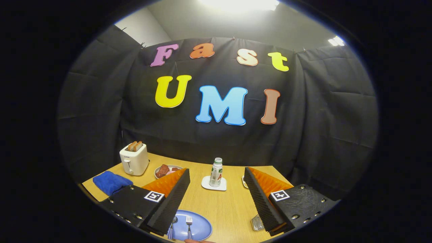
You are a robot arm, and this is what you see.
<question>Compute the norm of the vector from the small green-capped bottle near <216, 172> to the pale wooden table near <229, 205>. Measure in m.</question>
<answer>Roughly 0.209 m.</answer>
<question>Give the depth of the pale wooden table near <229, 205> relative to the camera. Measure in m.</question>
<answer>Roughly 0.366 m.</answer>
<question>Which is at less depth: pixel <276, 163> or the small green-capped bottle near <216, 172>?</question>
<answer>The small green-capped bottle near <216, 172>.</answer>
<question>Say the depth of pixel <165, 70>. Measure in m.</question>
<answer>Roughly 0.729 m.</answer>
